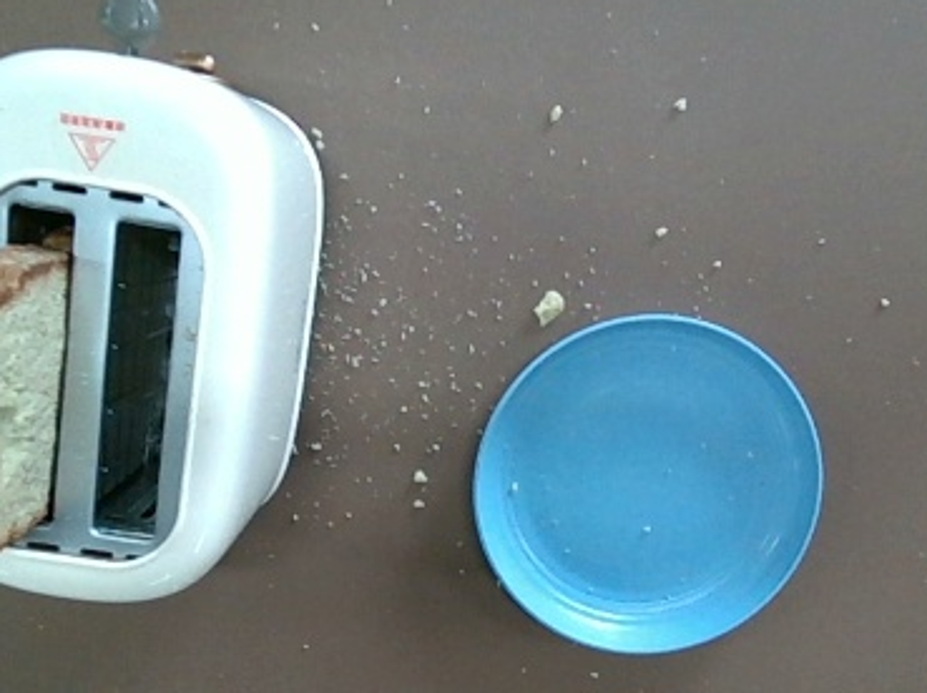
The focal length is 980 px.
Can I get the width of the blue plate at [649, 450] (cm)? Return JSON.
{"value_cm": 19.7}
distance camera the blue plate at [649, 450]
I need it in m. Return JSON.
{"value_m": 0.562}
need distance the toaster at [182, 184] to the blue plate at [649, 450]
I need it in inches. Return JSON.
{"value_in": 12.0}
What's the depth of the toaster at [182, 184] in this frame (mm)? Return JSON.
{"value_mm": 369}
